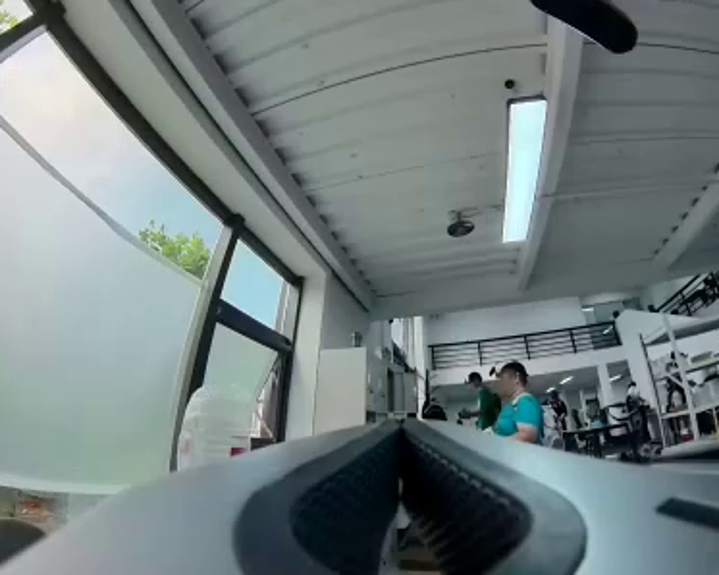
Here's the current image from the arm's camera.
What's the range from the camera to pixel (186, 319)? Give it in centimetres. 163.3 cm
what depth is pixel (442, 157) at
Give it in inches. 71.9 in
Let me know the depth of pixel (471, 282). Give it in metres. 3.310 m
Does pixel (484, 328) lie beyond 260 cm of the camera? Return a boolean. true
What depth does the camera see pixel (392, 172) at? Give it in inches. 78.2 in
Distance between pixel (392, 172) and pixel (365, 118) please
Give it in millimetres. 465 mm
